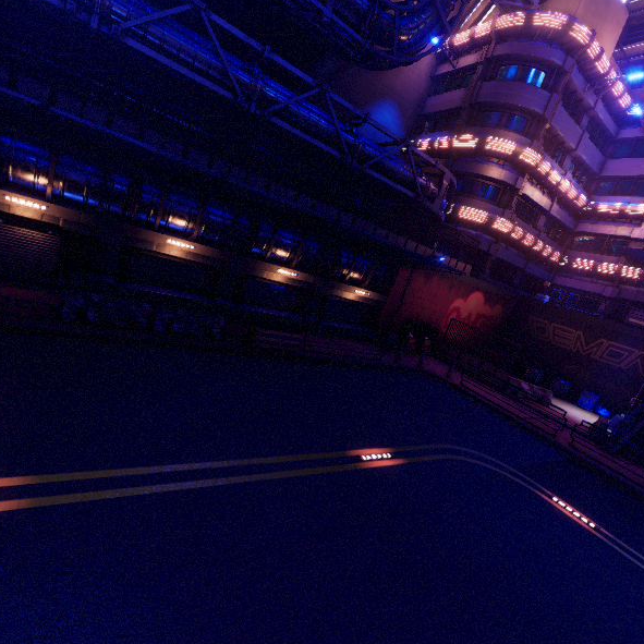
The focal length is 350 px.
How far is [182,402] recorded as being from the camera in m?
8.62

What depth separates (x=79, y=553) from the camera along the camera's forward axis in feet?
14.5

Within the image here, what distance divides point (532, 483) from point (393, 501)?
5698 millimetres

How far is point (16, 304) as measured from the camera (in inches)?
417

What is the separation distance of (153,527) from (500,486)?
886 centimetres

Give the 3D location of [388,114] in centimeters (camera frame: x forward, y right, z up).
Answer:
(2768, 524, 1641)

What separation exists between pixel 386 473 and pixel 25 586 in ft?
22.2

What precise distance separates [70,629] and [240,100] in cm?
1419

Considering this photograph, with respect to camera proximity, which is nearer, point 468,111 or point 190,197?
point 190,197

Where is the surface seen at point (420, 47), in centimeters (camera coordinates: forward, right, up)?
(2037, 569, 1600)

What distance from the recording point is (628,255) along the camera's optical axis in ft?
83.2

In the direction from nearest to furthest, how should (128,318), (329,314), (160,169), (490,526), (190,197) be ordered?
(490,526) → (128,318) → (160,169) → (190,197) → (329,314)

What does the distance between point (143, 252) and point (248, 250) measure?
4.52 metres

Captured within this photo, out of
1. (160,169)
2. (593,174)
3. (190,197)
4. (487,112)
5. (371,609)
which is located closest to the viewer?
(371,609)

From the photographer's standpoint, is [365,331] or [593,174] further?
[593,174]

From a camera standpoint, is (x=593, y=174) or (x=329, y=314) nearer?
(x=329, y=314)

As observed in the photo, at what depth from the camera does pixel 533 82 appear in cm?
2364

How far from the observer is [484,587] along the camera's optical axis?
6039mm

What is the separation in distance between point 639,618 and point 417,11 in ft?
84.3

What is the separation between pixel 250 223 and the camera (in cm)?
1601

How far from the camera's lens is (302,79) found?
13.6 meters

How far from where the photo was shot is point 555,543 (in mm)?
7964

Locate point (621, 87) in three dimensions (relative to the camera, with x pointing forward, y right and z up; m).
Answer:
(26.14, 22.17, 17.36)
